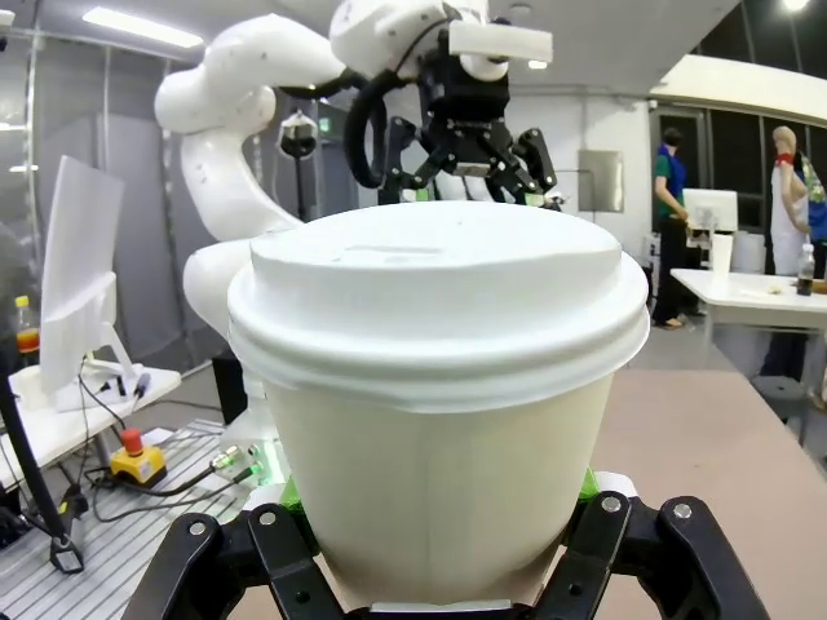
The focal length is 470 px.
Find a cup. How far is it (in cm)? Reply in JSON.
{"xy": [434, 345], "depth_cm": 6.4}
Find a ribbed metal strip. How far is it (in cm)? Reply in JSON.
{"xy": [119, 549], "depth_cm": 54.2}
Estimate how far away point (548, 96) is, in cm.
550.3
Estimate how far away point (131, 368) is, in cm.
89.4
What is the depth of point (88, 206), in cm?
71.4
